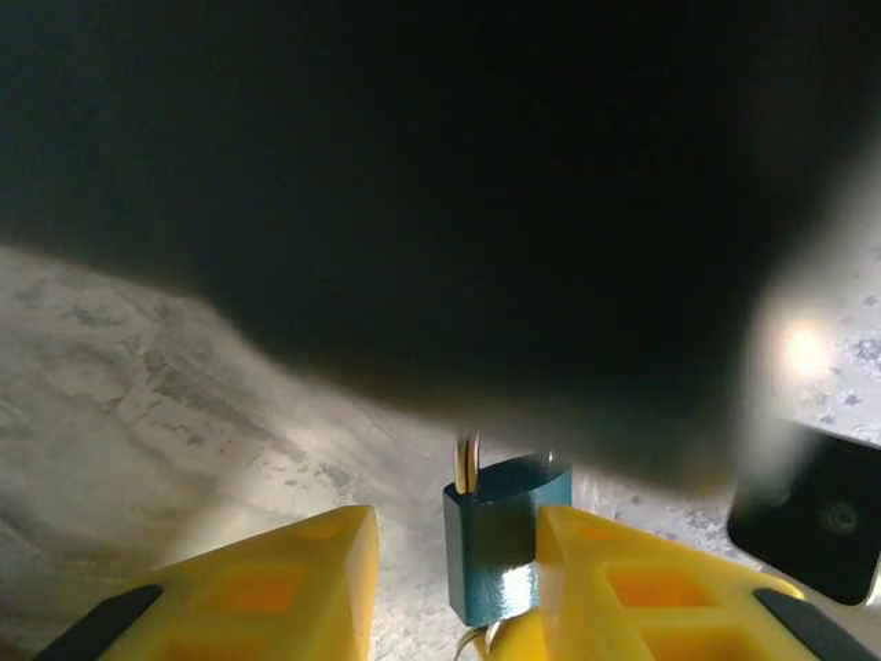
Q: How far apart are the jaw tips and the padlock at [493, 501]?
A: 9 mm
